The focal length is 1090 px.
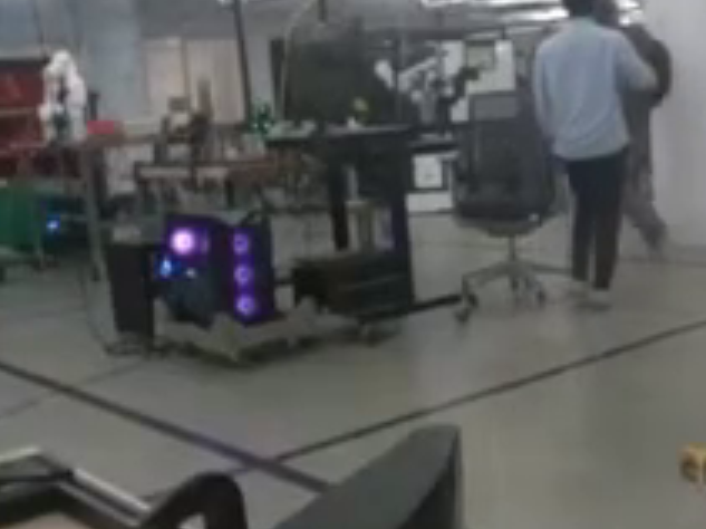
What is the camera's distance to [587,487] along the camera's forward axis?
3021 millimetres

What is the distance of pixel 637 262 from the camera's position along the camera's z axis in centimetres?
599.0

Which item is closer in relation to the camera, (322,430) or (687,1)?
(322,430)

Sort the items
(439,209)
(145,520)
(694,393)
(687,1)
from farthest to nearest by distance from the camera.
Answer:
(439,209)
(687,1)
(694,393)
(145,520)

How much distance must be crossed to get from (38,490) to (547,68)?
4.556 meters

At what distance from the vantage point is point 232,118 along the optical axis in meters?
5.949

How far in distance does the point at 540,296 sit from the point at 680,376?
160.3cm

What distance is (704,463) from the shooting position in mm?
3037

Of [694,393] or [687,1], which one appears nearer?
[694,393]

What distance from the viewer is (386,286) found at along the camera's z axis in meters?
5.098

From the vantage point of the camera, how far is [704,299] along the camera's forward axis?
196.73 inches

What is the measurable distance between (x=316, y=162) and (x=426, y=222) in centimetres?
124.6

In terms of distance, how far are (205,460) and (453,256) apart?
2660 mm

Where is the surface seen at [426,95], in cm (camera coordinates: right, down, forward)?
(39.4, -86.1, 559.3)

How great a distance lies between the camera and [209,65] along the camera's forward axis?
6062mm

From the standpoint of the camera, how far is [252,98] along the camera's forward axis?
5.881 metres

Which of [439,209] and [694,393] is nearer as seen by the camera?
[694,393]

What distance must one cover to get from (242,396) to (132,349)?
1125 mm

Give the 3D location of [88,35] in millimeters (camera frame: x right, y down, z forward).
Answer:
(-1372, -1231, 6240)

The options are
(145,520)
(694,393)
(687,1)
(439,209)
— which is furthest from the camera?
(439,209)

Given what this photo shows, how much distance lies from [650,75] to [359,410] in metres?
2.334

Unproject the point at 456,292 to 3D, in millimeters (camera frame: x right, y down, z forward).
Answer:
(528, 141, 5393)

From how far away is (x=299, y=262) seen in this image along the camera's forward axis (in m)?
4.969
